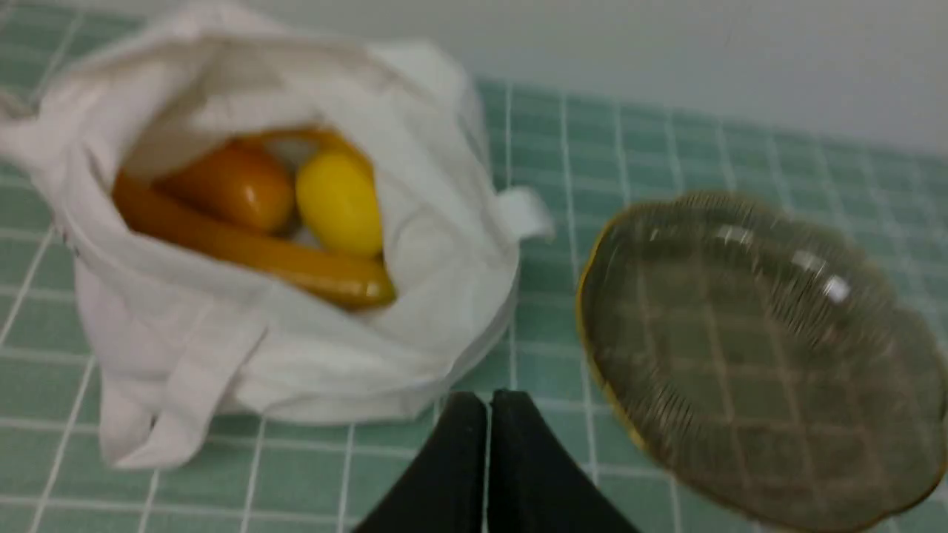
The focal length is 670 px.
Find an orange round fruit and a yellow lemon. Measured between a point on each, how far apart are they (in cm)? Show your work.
Orange round fruit: pixel (236, 185), depth ≈ 38.9 cm
Yellow lemon: pixel (339, 203), depth ≈ 38.3 cm
Offset across the image ≈ 6.2 cm
Depth offset = 38.9 − 38.3 = 0.6 cm
Distance = √(offset across the image² + depth offset²) = √(6.2² + 0.6²) = 6.2 cm
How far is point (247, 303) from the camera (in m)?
0.27
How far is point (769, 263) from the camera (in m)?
0.51
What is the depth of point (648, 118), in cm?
60.3
